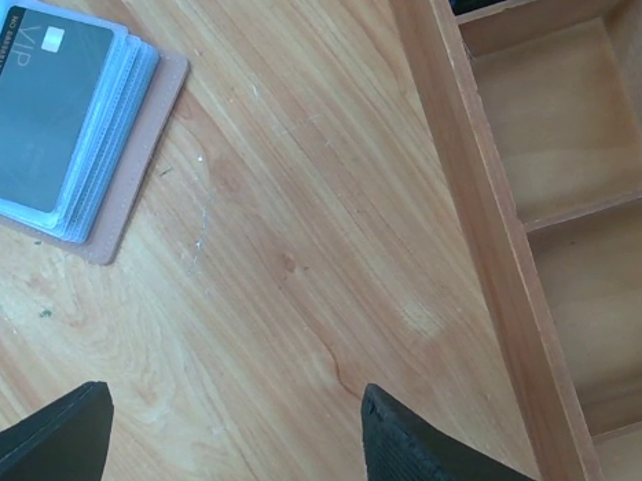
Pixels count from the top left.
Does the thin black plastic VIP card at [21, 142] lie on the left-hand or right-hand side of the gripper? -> With the gripper as reference, the thin black plastic VIP card at [21, 142] sits to the left.
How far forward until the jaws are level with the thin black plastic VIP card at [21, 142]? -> The axial distance from the jaws to the thin black plastic VIP card at [21, 142] is 146 mm.
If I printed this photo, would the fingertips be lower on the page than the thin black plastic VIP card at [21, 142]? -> Yes.
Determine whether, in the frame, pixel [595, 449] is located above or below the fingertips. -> Pixel [595, 449] appears below the fingertips in the frame.
